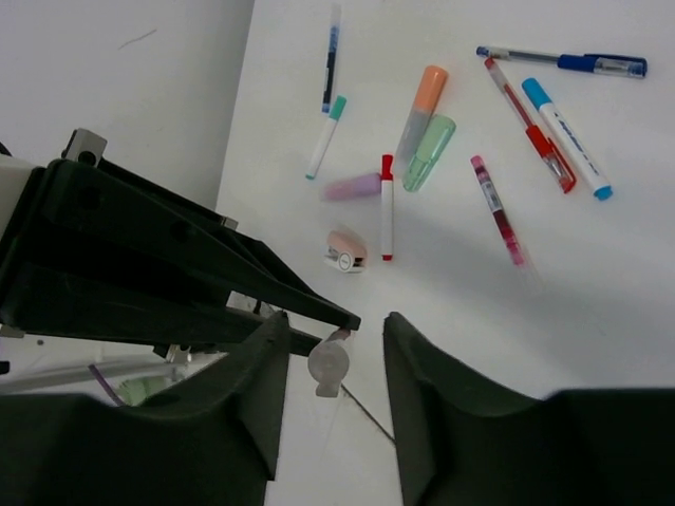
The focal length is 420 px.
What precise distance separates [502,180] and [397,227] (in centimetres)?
13.4

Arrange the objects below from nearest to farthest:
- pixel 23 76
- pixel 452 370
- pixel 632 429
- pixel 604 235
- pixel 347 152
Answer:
pixel 632 429, pixel 452 370, pixel 604 235, pixel 347 152, pixel 23 76

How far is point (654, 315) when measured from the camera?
0.28 meters

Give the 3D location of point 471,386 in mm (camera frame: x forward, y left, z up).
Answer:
(80, -26, -26)

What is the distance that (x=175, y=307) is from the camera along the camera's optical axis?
0.521 ft

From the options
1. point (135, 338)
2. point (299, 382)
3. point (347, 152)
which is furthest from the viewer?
point (299, 382)

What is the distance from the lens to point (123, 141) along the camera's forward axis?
31.40 inches

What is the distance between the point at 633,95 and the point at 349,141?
12.52 inches

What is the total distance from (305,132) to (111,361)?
1.966 feet

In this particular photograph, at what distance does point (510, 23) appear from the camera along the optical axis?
0.37 m

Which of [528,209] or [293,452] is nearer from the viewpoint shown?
[528,209]

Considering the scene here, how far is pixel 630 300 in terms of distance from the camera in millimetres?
297

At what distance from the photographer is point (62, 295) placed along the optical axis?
0.464 feet

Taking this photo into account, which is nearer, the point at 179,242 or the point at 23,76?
the point at 179,242

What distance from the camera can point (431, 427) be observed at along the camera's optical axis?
7.2cm

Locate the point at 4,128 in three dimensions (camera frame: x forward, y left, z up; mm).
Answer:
(689, 548, 205)

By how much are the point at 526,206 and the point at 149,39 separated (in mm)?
727

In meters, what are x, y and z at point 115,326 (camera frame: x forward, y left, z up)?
(0.151, 0.080, -0.027)

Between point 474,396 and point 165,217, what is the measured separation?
12.8 centimetres

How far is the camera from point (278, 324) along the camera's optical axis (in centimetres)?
12.7

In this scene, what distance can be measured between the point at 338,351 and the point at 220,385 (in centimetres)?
9.2

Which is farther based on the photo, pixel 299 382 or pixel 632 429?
pixel 299 382

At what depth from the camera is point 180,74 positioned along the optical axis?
807mm
